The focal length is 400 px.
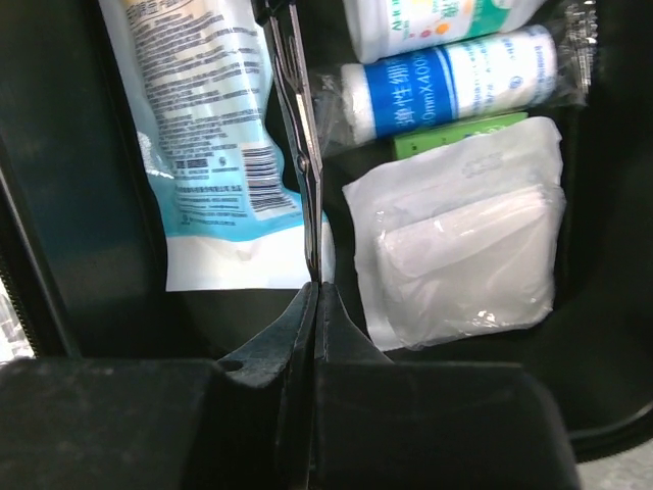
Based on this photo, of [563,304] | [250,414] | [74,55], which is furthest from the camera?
[563,304]

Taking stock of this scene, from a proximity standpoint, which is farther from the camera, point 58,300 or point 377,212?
point 377,212

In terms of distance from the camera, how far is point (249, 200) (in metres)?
0.166

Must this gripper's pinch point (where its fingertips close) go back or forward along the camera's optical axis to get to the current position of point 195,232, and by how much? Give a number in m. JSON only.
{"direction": "forward", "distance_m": 0.031}

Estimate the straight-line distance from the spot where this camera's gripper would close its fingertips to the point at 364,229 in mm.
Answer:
35

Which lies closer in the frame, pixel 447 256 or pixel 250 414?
pixel 250 414

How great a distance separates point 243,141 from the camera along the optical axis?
0.508 feet

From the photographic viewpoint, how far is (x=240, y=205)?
16.8 centimetres

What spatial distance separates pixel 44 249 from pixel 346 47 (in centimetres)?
13.8

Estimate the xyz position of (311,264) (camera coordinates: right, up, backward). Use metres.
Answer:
(-0.008, -0.008, -0.145)

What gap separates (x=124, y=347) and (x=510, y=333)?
0.188m

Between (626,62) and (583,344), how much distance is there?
123mm

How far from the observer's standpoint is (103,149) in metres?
0.167

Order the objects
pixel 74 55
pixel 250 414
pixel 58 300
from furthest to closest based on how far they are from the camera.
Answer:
pixel 74 55 > pixel 58 300 > pixel 250 414

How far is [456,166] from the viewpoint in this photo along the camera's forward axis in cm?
16.3

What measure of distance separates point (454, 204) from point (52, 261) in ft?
0.494

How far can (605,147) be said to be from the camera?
0.170 m

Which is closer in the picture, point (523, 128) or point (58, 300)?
point (58, 300)

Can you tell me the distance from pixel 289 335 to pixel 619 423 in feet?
0.460

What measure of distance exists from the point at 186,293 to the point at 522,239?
168 mm

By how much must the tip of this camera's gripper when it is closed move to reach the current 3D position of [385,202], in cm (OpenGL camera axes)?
(2.6, 3.5, -1.3)

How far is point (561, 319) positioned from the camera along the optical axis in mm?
209

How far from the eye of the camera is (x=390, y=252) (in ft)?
0.565

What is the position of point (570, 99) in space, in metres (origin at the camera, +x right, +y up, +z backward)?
(0.099, 0.060, -0.166)

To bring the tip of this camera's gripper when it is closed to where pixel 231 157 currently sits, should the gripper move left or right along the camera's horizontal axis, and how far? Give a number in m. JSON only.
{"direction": "left", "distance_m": 0.036}

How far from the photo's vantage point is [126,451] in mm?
30

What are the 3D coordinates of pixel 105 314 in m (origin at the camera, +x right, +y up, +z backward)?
(-0.089, -0.028, -0.155)
